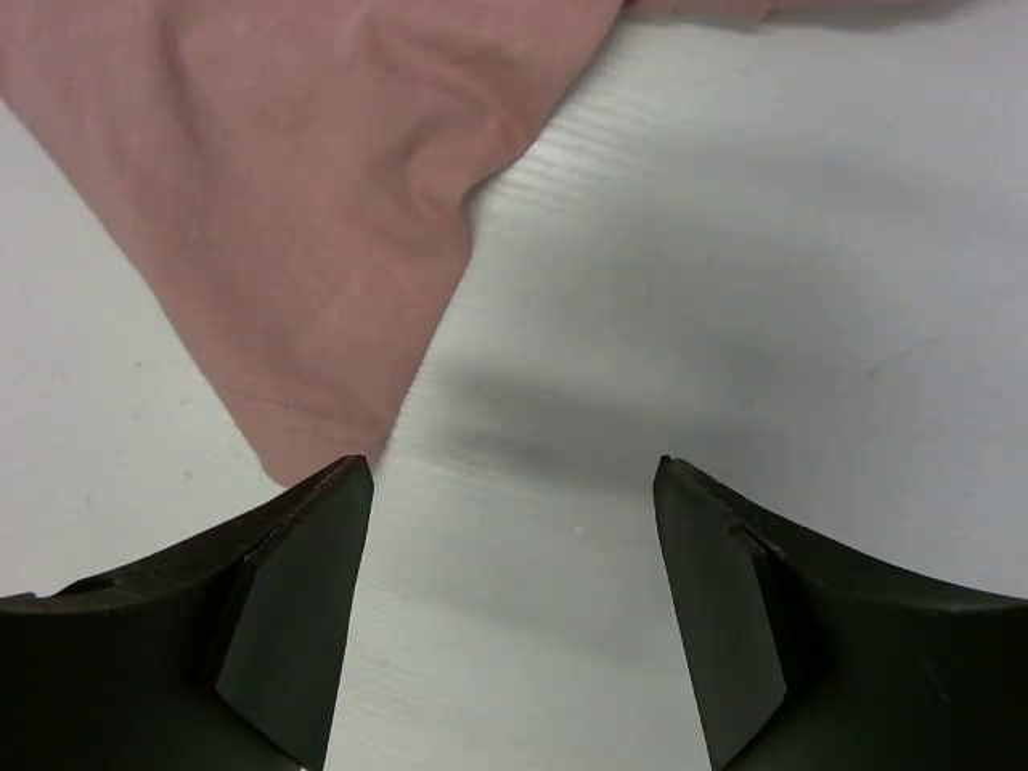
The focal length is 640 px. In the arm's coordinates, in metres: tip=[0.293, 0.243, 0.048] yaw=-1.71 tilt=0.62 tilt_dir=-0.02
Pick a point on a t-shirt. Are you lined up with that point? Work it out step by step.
T-shirt: at (275, 193)
Going straight down, the gripper lands at: (523, 415)
Gap right in the image ≈ -0.070 m
Gap up in the image ≈ 0.066 m
Image right, in the arm's axes = (cos(yaw), sin(yaw)) = (cos(-1.71), sin(-1.71)) = (-0.139, -0.990)
Image up, in the arm's axes = (-sin(yaw), cos(yaw)) = (0.990, -0.139)
Move = gap right × image right + gap up × image up = -0.070 × (-0.139, -0.990) + 0.066 × (0.990, -0.139) = (0.075, 0.060) m
Goal = tip + move = (0.293, 0.243) + (0.075, 0.060) = (0.368, 0.303) m
Length of the move = √(0.075² + 0.060²) = 0.096 m
Lined up (within 0.02 m)? 0.096 ≥ 0.02, so no
